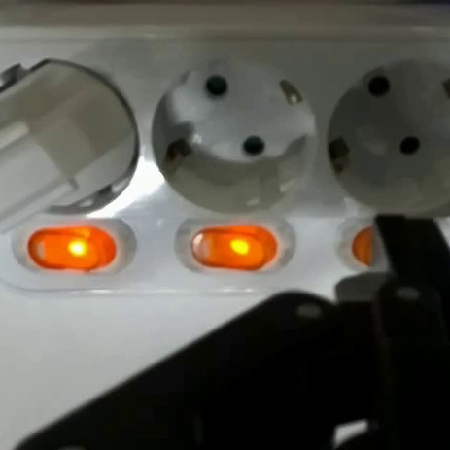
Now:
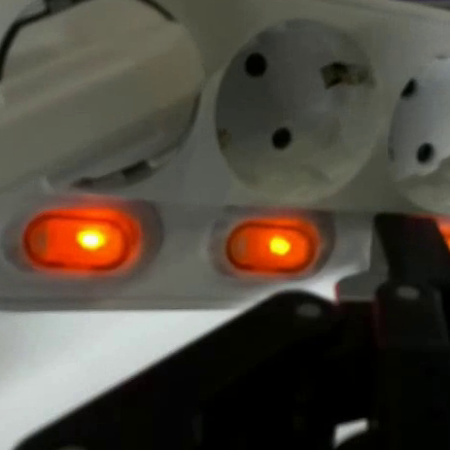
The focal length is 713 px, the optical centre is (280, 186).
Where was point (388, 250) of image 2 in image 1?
on the gripper
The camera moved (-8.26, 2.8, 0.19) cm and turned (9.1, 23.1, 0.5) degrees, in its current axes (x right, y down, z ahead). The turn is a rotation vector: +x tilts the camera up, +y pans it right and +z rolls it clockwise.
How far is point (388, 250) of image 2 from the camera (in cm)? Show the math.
Match in image 1: it moves with the camera, so can't triangulate
Depth ≈ 15.0 cm
